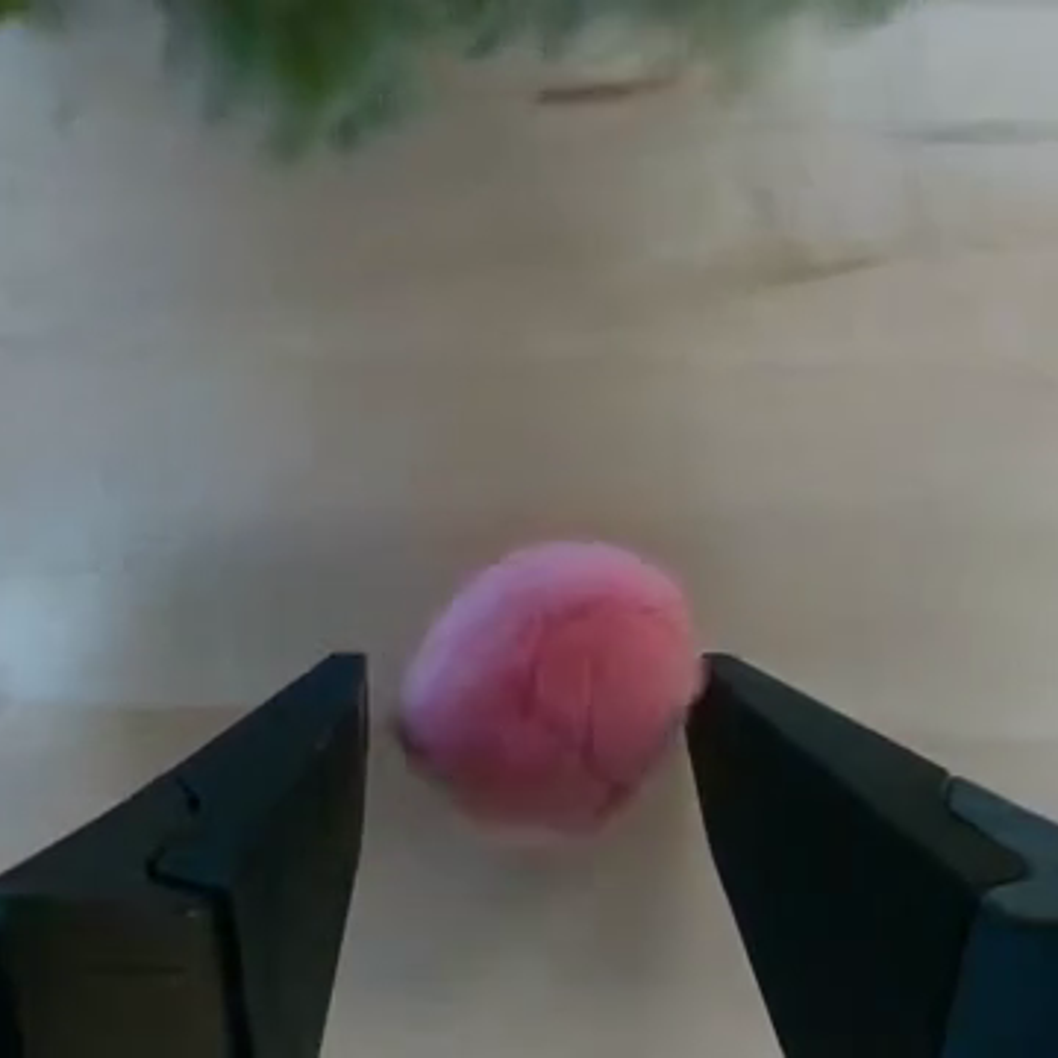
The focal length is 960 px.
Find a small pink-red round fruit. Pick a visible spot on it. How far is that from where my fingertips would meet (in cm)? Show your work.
Where the fingertips would meet: at (548, 705), depth: about 11.0 cm
Small pink-red round fruit: at (551, 683), depth: about 10.3 cm
Forward = object depth - fingertip depth = 10.3 - 11.0 = -0.7 cm
Right of the fingertips: about 0.0 cm
Down from the fingertips: about -0.3 cm
Straight-line distance = sqrt(forward^2 + right^2 + down^2) = sqrt((-0.7)^2 + 0.0^2 + (-0.3)^2) = 0.8 cm
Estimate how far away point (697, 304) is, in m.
0.117
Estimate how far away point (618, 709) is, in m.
0.104
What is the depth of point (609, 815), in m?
0.109
